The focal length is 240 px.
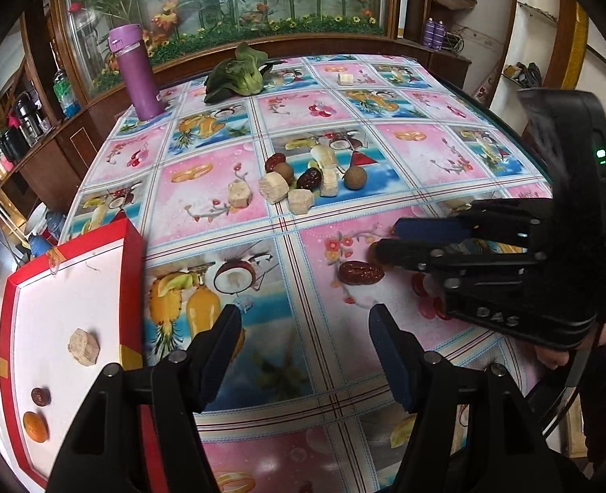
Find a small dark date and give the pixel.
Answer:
[41,396]

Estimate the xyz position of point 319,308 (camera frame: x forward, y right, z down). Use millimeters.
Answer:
(166, 12, 43)

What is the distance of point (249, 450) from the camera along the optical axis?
0.11 metres

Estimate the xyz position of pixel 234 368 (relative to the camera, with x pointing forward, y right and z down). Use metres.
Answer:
(0.142, -0.045, 0.080)

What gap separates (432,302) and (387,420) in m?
0.09

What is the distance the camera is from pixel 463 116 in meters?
0.35

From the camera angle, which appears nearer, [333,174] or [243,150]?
[333,174]

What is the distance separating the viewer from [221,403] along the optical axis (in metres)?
0.13

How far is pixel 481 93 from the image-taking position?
36.93 inches

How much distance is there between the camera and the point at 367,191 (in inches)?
9.02

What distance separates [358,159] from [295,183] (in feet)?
0.27

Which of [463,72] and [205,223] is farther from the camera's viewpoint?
[463,72]

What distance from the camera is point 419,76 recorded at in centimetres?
45.2

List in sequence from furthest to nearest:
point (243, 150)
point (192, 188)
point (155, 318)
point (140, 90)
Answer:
point (140, 90)
point (243, 150)
point (192, 188)
point (155, 318)

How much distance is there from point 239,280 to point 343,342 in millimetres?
88

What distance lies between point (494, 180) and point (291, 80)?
411mm

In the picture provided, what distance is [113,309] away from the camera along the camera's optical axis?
0.499 ft

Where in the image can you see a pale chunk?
[84,347]

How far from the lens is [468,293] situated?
0.303 ft
